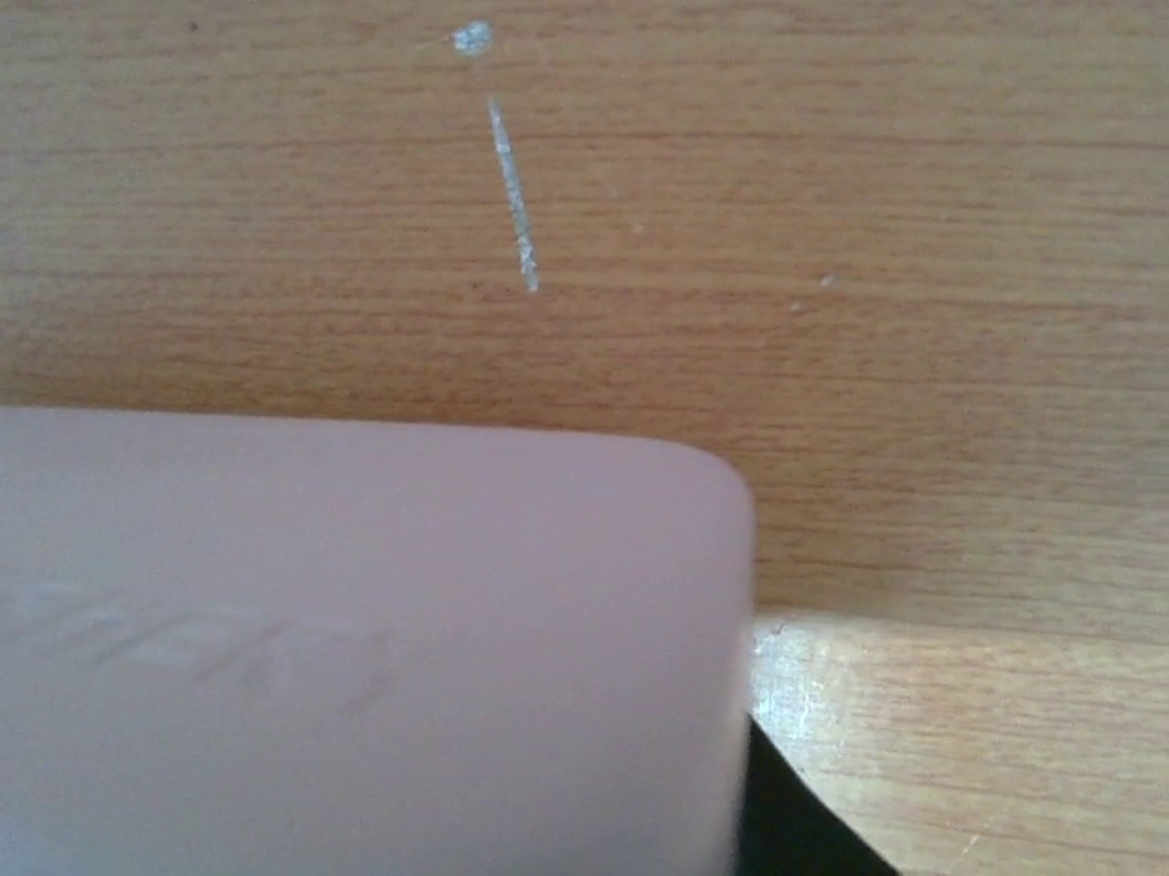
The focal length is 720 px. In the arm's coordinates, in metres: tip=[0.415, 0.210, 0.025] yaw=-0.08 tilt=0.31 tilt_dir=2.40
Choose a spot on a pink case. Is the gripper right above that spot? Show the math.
Pink case: at (366, 639)
Spot straight below the gripper: (616, 624)
Gap right in the image ≈ -0.015 m
Gap up in the image ≈ 0.022 m (measured parallel to the ground, though from here the point appears below the landing spot)
Image right, in the arm's axes = (cos(yaw), sin(yaw)) = (cos(-0.08), sin(-0.08)) = (0.997, -0.080)
Image up, in the arm's axes = (-sin(yaw), cos(yaw)) = (0.080, 0.997)
Move = gap right × image right + gap up × image up = -0.015 × (0.997, -0.080) + 0.022 × (0.080, 0.997) = (-0.013, 0.023) m
Target = tip + move = (0.415, 0.210) + (-0.013, 0.023) = (0.402, 0.233) m
Length of the move = √((-0.013)² + 0.023²) = 0.026 m
Lined up (within 0.02 m)? 0.026 ≥ 0.02, so no
